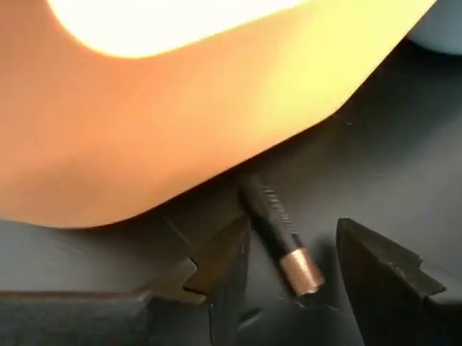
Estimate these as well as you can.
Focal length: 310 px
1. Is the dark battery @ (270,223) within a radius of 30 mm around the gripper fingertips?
yes
